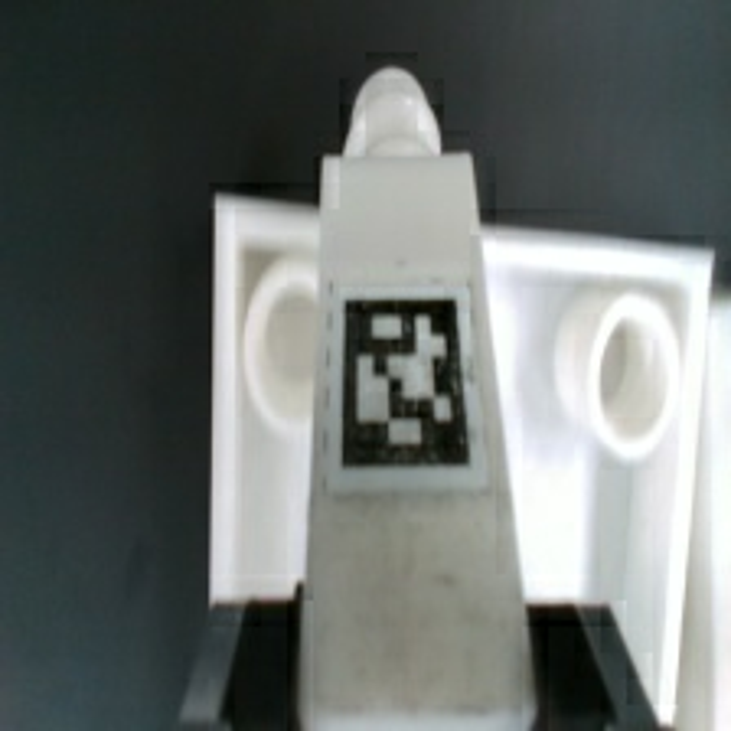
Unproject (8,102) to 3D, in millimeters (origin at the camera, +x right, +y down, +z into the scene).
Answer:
(-123, -49, 174)

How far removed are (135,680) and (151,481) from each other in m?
0.044

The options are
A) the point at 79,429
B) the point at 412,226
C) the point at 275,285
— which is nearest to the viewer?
the point at 412,226

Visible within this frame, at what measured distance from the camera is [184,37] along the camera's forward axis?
7.07 inches

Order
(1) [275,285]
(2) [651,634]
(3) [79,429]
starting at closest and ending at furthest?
(1) [275,285]
(3) [79,429]
(2) [651,634]

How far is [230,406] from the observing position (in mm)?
167

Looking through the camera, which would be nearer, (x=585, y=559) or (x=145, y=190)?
(x=145, y=190)

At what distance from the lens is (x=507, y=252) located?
0.179 metres

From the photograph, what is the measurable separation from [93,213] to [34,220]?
1.9 centimetres

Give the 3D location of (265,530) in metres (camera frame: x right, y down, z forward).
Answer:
(-0.039, 0.036, 0.193)

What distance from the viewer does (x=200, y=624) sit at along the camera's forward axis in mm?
196

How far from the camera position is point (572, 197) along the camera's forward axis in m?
0.199

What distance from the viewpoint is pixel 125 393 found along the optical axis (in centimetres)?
18.6

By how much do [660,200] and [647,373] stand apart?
0.042 m

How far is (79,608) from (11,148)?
0.094 meters

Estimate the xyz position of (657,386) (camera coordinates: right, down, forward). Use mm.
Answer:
(103, 5, 186)

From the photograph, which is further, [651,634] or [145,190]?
[651,634]

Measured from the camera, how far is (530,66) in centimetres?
19.4

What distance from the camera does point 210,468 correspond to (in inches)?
7.54

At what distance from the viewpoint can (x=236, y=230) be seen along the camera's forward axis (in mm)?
162

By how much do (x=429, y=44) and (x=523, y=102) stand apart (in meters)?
0.038
